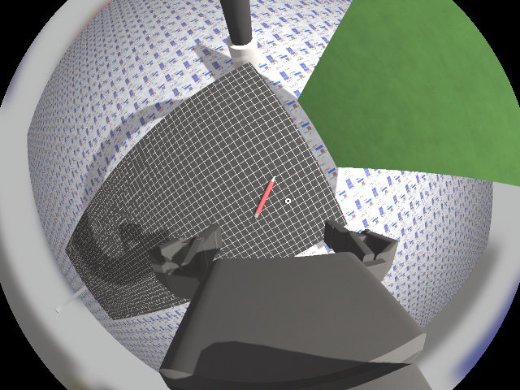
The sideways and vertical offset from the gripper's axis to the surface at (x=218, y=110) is 12.6 cm to the left and 21.4 cm up.
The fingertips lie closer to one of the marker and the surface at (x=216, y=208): the marker.
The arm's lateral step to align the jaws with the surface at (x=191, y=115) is 20.4 cm to the left.
